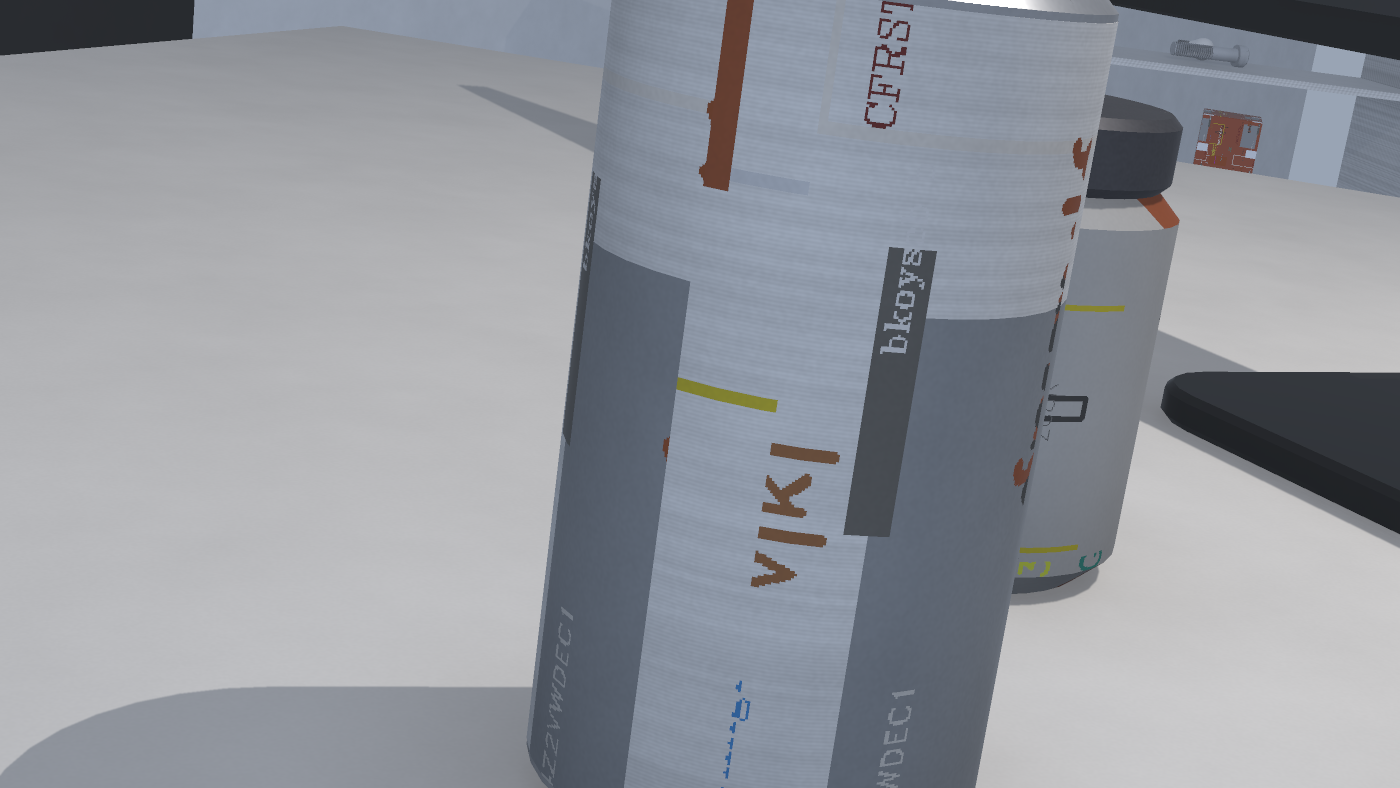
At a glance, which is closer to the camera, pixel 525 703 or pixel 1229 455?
pixel 525 703

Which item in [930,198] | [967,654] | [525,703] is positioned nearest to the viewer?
[930,198]

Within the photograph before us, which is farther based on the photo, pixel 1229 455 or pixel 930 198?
pixel 1229 455

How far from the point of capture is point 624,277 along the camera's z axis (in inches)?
9.36

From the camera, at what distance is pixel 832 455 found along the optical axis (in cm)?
23.0

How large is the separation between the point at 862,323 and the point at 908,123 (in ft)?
0.080

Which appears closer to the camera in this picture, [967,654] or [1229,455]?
[967,654]

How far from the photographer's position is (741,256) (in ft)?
0.742

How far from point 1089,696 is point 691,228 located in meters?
0.140

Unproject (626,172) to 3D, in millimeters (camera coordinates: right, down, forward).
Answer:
(-9, -28, 236)

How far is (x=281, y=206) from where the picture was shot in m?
0.646

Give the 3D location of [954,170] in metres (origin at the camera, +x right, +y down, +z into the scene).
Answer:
(0.030, -0.027, 0.223)

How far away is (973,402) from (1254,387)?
12.55 inches

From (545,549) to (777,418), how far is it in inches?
5.52

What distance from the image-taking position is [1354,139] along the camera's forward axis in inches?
88.33

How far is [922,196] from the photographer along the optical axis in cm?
22.2

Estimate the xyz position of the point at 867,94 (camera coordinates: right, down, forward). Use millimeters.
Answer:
(20, -35, 218)

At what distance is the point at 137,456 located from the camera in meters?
0.382

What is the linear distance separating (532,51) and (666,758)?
9.198 feet

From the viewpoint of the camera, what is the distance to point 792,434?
0.753 feet

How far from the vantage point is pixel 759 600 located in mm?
236

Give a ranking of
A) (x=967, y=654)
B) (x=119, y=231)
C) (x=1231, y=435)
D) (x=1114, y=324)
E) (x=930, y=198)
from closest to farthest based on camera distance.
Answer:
(x=930, y=198) < (x=967, y=654) < (x=1114, y=324) < (x=1231, y=435) < (x=119, y=231)

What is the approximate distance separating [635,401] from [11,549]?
146 mm
